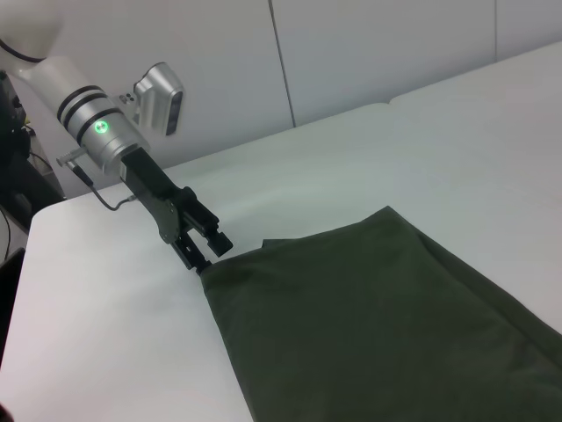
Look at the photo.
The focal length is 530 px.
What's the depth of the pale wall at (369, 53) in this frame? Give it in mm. About 916 mm.
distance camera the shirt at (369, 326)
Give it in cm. About 46.9 cm.
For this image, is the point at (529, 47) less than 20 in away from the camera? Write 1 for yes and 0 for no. 0
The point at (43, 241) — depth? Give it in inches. About 29.5 in.
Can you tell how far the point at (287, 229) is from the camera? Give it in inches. About 25.2 in.
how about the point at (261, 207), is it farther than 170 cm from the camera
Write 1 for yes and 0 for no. 0
